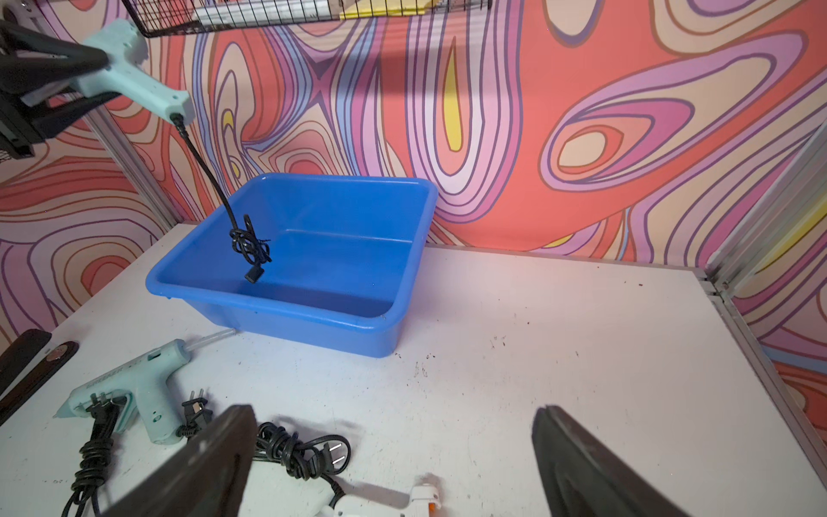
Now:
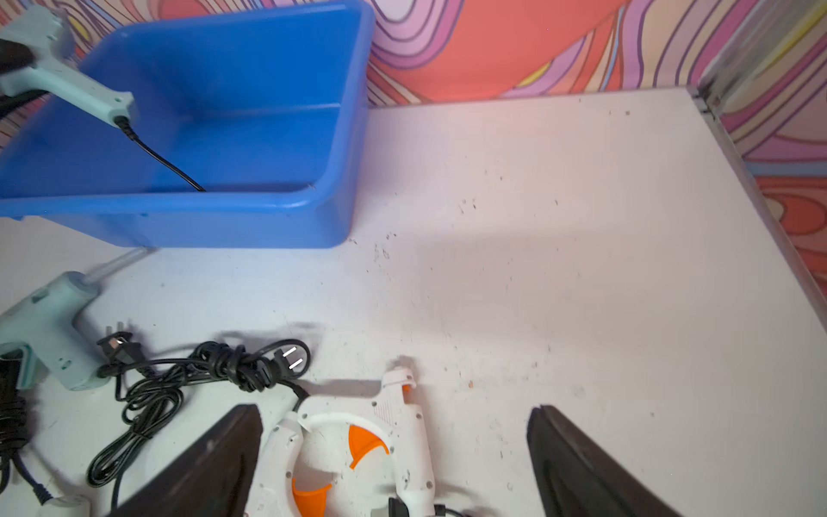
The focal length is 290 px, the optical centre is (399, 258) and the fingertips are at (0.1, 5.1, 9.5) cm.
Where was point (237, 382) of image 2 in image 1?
[288, 466]
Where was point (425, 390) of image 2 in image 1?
[448, 513]
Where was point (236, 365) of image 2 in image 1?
[291, 450]
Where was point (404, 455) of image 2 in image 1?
out of view
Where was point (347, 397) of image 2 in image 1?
[379, 503]
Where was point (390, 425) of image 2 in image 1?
out of view
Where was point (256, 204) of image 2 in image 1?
[341, 322]
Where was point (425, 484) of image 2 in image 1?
out of view
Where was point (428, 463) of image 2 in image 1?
out of view
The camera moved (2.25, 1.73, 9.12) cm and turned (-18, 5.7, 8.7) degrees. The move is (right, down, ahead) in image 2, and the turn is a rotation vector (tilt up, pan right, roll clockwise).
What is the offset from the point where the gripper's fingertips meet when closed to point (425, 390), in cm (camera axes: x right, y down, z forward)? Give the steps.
Match in image 1: (448, 513)
Lens distortion: small, but non-square pixels can throw off triangulation
Estimated depth ≈ 28.1 cm
Right of the camera ≈ 2.5 cm
Down from the camera ≈ 12.0 cm
Offset = (right, down, depth) − fingertips = (2.5, 12.0, 28.1) − (0.1, 5.1, 9.5) = (2.4, 6.9, 18.6) cm
Between the fingers? no
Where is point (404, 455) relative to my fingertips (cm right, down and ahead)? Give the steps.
Match in image 1: out of view, so can't triangulate
Estimated depth ≈ 25.0 cm
Right of the camera ≈ 0.4 cm
Down from the camera ≈ 15.9 cm
Offset = (right, down, depth) − fingertips = (0.4, 15.9, 25.0) − (0.1, 5.1, 9.5) = (0.3, 10.8, 15.5) cm
Between the fingers? no
